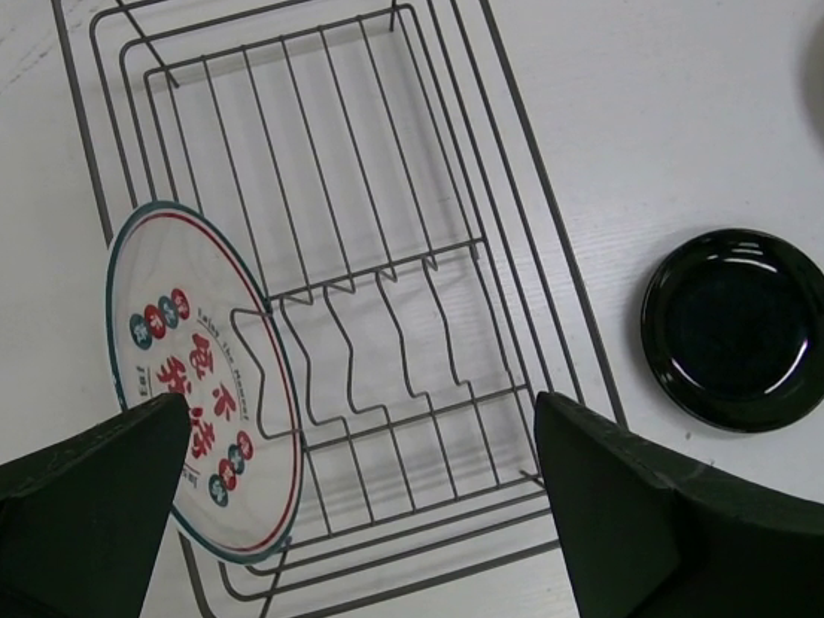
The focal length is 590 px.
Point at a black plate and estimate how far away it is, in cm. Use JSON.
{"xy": [741, 317], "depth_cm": 42.9}
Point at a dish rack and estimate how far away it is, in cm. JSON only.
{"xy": [337, 118], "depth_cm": 44.7}
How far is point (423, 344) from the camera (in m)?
0.43
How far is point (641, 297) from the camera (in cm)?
43.8
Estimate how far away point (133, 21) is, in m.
0.44
